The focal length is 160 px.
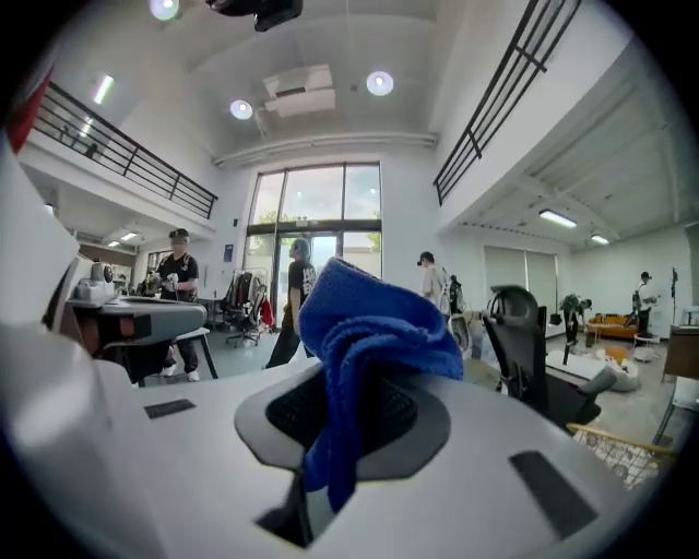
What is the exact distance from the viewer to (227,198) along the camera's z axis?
3654 millimetres

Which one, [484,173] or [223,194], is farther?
[223,194]

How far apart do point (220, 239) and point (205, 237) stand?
42.8 cm

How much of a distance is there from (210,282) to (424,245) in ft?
17.119

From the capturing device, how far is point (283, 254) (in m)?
3.716

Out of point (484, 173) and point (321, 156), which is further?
point (321, 156)

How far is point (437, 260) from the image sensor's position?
309.2 cm

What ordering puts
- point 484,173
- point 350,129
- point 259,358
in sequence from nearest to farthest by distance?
point 484,173 < point 259,358 < point 350,129

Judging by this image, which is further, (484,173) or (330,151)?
(330,151)

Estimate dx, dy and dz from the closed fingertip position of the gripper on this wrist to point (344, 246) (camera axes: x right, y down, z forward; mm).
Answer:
(-121, -715, 3486)

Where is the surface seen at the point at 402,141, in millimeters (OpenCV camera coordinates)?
(1199, -3103, 3061)

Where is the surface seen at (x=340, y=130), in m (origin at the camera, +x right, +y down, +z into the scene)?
(-0.238, -3.420, 3.103)

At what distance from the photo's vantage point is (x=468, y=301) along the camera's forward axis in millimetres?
2990

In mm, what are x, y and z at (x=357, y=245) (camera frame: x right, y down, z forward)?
(161, -681, 3561)

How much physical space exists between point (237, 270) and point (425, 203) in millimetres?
4542

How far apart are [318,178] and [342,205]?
3.443 ft

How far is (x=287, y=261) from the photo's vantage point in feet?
12.129

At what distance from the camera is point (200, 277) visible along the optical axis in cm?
350.3

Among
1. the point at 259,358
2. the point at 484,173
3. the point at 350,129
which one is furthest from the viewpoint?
the point at 350,129

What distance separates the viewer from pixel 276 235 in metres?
3.709

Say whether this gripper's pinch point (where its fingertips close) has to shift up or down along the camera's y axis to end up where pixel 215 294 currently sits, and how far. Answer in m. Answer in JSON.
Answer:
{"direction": "down", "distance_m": 0.408}

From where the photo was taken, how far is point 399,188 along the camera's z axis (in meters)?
3.233

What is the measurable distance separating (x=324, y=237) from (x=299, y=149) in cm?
248.3

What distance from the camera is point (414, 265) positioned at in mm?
3142

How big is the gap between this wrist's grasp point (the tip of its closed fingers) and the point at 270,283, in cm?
399.9

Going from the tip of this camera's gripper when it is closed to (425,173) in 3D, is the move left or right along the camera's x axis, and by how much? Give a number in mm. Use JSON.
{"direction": "right", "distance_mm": 1701}

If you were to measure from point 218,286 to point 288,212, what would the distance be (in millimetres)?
2582
